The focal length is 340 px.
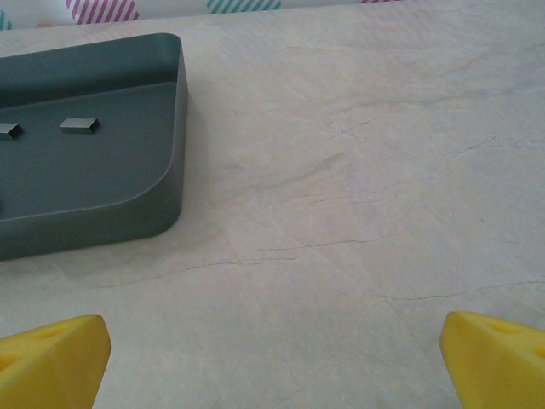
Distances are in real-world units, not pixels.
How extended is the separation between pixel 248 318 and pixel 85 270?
0.100 m

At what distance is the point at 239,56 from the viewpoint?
326 millimetres

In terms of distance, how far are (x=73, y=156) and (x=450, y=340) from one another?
26.1 cm

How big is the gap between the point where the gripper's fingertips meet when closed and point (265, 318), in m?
0.073

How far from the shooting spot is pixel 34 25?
0.430m

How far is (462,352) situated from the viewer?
83 millimetres

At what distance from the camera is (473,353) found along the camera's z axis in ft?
0.260

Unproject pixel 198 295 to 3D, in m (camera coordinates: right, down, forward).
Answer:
(-0.036, 0.047, 0.174)

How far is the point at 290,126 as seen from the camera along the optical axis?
0.827ft

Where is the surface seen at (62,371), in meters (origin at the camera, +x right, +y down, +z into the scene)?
(-0.046, 0.037, 0.075)

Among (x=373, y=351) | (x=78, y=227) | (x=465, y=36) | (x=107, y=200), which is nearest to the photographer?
(x=373, y=351)

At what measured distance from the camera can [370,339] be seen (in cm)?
15.2

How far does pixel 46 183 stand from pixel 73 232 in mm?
77

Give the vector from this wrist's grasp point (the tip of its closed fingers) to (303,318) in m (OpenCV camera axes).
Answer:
(0.015, 0.019, 0.069)

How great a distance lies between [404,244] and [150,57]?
0.246 m

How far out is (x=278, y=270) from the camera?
0.178 meters

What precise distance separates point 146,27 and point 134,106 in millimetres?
168

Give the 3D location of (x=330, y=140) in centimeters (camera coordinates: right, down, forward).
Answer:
(4.4, -4.7, 23.8)

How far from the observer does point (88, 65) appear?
0.278 meters

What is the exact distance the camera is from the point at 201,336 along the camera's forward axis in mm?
160

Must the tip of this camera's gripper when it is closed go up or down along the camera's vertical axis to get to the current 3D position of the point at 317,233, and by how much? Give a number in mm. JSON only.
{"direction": "up", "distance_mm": 19}

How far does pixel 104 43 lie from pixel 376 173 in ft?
0.786

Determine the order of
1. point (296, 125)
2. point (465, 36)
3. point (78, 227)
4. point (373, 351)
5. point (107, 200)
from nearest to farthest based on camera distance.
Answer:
point (373, 351), point (78, 227), point (107, 200), point (296, 125), point (465, 36)

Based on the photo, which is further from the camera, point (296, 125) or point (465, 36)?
point (465, 36)

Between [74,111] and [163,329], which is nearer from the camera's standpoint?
[163,329]

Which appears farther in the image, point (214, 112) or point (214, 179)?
point (214, 112)

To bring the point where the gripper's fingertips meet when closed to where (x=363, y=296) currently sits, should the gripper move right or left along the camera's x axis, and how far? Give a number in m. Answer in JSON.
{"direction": "right", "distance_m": 0.045}
